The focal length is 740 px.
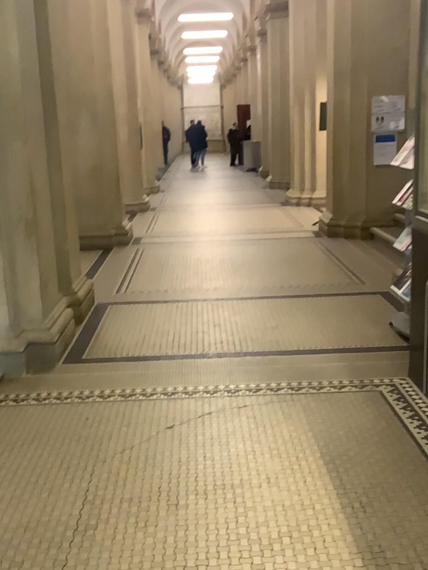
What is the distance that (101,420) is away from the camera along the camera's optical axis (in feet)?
12.9

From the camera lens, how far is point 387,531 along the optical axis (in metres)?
2.78

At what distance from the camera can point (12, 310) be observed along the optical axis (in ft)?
16.1

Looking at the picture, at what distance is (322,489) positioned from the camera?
10.2 feet

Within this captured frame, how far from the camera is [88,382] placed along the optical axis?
4481 mm

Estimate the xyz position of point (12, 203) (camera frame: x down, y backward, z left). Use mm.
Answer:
(-525, -4745, 1305)

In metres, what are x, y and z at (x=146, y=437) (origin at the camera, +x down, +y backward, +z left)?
(0.77, -3.70, 0.34)

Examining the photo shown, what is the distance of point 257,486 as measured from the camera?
317 centimetres

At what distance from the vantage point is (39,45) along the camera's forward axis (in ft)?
15.3

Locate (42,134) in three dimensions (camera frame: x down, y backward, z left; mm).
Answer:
(-990, -4837, 1127)

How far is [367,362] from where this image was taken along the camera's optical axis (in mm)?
4664

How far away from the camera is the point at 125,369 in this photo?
4673mm
